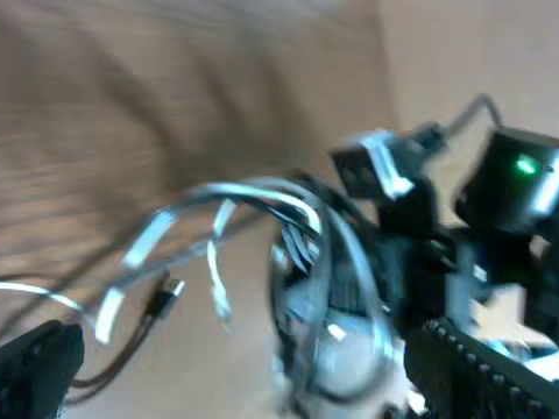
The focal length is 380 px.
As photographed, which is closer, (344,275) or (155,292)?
(344,275)

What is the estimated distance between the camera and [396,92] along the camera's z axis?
849 millimetres

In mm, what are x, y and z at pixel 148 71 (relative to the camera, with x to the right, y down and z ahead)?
(-106, -112, 298)

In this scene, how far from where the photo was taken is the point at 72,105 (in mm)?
242

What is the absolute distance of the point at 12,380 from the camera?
0.233ft

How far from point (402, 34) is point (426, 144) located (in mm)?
674

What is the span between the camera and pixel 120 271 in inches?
10.22

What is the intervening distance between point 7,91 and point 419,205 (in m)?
0.26

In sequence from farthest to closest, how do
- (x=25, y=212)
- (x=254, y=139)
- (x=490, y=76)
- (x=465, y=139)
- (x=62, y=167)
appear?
(x=465, y=139) → (x=490, y=76) → (x=254, y=139) → (x=62, y=167) → (x=25, y=212)

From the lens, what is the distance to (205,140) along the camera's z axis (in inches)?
13.62

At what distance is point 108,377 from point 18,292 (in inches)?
3.34

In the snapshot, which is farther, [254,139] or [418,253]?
[254,139]

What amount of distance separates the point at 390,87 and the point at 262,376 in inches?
26.72

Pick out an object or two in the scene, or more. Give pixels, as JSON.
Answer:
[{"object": "blurred white cable", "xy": [151, 238]}]

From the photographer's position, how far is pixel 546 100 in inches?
28.77

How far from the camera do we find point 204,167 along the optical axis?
34.1cm

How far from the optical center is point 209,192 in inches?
13.43

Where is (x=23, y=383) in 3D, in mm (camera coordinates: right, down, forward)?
(-54, 37, 75)
